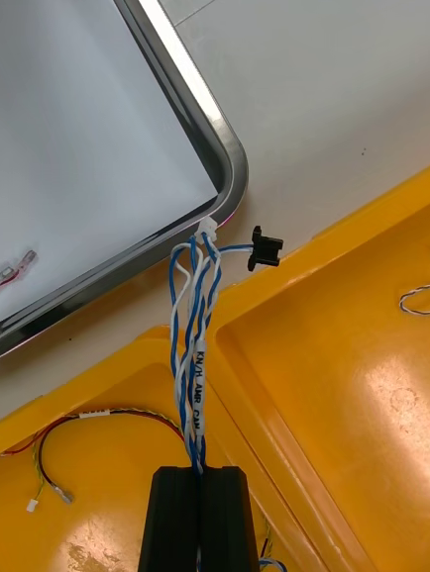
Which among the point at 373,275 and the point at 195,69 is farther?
the point at 373,275

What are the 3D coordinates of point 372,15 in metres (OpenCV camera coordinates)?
(0.105, -0.181, 0.263)

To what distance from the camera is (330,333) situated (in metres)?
0.286

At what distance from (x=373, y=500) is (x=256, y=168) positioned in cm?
26.6

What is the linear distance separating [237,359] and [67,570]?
0.766ft

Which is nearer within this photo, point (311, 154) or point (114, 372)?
point (114, 372)

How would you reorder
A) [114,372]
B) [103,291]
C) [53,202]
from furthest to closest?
[53,202]
[103,291]
[114,372]

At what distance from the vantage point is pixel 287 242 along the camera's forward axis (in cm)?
28.1

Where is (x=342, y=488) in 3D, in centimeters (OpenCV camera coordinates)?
(9.8, 15.6, 30.0)

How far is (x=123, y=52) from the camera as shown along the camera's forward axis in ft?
0.860

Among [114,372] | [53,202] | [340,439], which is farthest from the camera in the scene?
[340,439]

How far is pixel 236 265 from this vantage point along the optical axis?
11.12 inches

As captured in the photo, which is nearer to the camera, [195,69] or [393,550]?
[195,69]

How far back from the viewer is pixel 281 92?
0.269m

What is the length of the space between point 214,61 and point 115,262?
0.153m

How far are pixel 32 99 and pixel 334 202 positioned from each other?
0.222 m

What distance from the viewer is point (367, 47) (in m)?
0.266

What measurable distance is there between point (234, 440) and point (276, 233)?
0.467 ft

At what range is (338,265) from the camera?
281 millimetres

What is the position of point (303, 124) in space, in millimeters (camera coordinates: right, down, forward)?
(61, -112, 272)

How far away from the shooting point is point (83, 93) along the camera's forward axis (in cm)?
26.4

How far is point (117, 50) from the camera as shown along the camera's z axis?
0.859ft

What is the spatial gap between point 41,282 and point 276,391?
190mm
